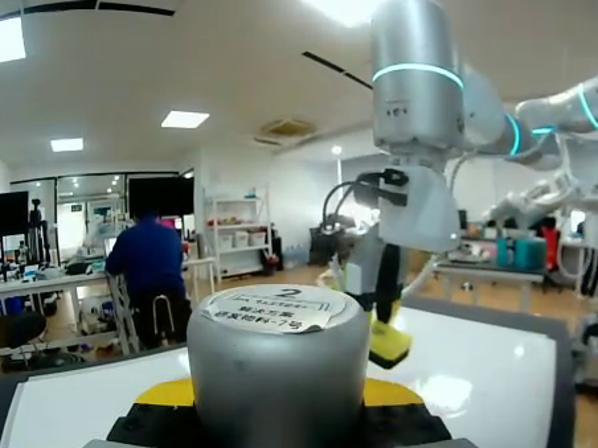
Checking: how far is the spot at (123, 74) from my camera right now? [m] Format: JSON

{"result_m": 2.19}

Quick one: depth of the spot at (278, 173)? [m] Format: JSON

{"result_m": 5.72}

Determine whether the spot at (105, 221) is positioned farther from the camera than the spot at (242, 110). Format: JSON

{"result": false}

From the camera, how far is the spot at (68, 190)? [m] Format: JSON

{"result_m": 4.30}

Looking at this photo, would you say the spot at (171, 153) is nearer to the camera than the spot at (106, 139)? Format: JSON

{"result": false}

